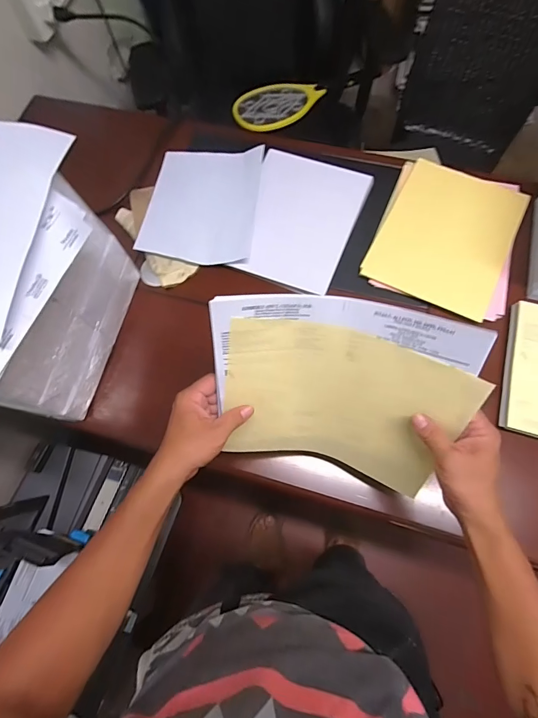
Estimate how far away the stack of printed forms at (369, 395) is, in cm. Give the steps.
Edges: (208, 314), (494, 385)
True size ≈ 34.7 cm
Size in the image = √((494 - 208)² + (385 - 314)²) = 295 px
Focal length ≈ 380 px
Depth = focal length × true size / size in the image = 380 × 34.7 / 295 = 44.7 cm
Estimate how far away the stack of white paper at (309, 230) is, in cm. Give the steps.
Edges: (320, 161), (280, 283)
True size ≈ 24.1 cm
Size in the image = √((320 - 280)² + (283 - 161)²) = 128 px
Depth = focal length × true size / size in the image = 380 × 24.1 / 128 = 71.5 cm
